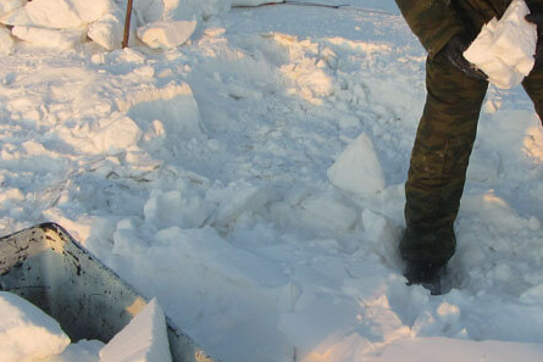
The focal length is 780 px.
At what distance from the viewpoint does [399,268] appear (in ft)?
10.2

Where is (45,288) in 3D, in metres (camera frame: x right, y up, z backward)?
(-0.75, -0.35, -2.61)

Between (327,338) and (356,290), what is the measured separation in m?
0.29

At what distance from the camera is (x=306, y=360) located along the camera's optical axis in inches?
94.8

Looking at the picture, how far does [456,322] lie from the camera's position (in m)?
2.55

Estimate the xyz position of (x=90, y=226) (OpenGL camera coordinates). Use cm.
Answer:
(-70, -17, -304)

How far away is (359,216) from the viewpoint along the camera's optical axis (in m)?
3.31

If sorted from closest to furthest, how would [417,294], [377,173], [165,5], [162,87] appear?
1. [417,294]
2. [377,173]
3. [162,87]
4. [165,5]

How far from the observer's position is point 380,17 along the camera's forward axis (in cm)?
605

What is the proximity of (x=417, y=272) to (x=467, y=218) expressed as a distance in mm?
488

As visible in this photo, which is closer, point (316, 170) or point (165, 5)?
point (316, 170)

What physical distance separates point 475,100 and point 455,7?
13.7 inches

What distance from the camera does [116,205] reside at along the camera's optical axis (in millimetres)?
3352

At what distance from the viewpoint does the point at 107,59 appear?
15.4ft

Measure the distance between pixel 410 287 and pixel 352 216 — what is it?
0.56 m

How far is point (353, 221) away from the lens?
3275mm

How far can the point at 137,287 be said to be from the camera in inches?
108

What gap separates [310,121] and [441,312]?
197 centimetres

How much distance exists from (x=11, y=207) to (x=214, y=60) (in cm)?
188

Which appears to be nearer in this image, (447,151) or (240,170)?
(447,151)

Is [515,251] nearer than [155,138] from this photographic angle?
Yes

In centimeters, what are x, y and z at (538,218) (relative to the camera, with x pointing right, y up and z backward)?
(114, -16, -336)

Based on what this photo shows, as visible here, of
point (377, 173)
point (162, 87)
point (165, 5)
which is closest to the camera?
point (377, 173)
